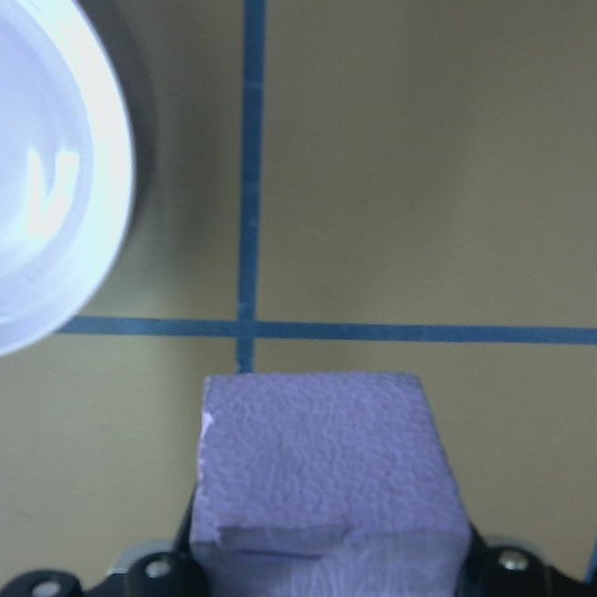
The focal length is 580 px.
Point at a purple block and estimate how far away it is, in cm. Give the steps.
Pixel: (326, 496)
Edges: (198, 485), (455, 485)
Span in pixels = 455 - 198 = 257 px
Physical span: about 5.4 cm
Depth = focal length * physical span / span in pixels = 580 * 5.4 / 257 = 12.2 cm
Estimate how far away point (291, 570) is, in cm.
11.8
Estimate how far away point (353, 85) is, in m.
0.270
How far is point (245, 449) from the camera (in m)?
0.130
